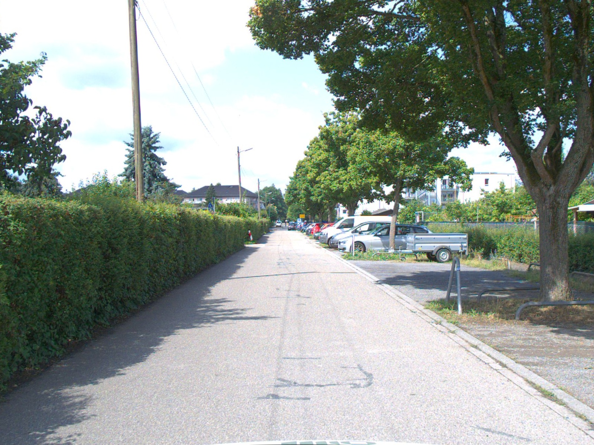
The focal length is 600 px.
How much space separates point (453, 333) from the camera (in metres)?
8.27

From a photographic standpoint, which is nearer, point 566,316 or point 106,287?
point 106,287

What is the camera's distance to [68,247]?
22.1 ft

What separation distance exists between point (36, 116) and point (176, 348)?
3.41m

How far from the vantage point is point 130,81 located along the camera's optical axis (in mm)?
13497

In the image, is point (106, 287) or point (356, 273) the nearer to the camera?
point (106, 287)

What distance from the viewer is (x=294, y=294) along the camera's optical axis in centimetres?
1238

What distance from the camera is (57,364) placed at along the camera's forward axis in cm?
625

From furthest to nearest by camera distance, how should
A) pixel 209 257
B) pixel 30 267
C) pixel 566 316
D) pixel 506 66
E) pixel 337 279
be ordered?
pixel 209 257
pixel 337 279
pixel 506 66
pixel 566 316
pixel 30 267

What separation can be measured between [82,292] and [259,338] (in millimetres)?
2244

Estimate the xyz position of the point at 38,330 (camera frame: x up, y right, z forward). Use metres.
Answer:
(-1.10, -2.76, 6.40)

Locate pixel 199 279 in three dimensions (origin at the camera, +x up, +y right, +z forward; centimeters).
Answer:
(-137, -245, 1505)

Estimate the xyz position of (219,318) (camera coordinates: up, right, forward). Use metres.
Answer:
(-1.41, -1.20, 9.26)

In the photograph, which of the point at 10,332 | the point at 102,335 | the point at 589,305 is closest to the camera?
the point at 10,332

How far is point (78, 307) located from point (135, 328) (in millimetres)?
1272

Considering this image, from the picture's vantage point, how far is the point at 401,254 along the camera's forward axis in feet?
78.4

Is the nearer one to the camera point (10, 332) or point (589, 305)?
point (10, 332)

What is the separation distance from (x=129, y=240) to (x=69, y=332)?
7.57 feet

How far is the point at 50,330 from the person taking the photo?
666 centimetres

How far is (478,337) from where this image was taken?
7.92 metres

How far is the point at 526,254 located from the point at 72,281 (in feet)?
64.5

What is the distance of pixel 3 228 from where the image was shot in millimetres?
5485

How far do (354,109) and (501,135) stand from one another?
4.80 metres
